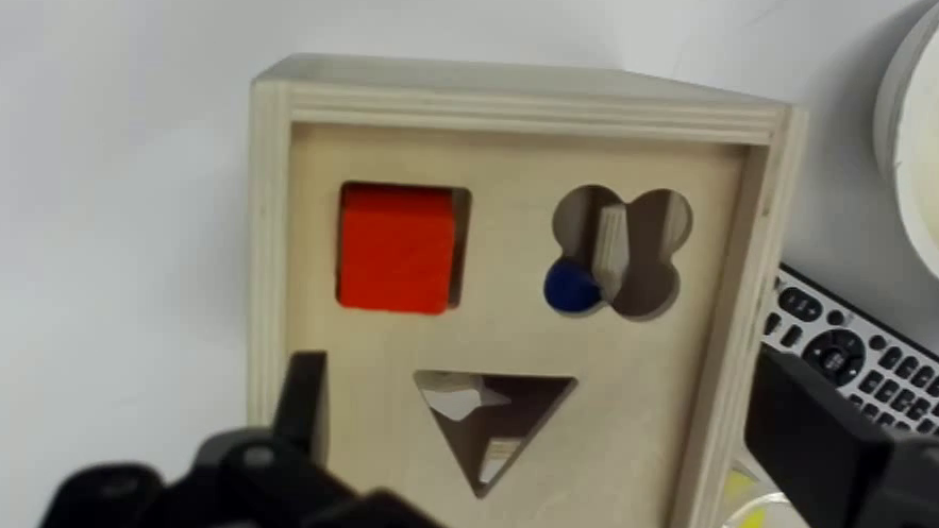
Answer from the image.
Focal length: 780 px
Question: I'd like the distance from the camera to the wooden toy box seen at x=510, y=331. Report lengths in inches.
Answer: 8.7 inches, roughly.

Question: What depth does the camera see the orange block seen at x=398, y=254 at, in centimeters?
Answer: It's about 20.3 centimeters away.

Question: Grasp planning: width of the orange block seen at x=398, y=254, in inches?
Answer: Around 1.2 inches, I'd say.

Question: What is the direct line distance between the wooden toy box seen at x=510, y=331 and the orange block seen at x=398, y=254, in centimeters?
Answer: About 4.3 centimeters, straight-line.

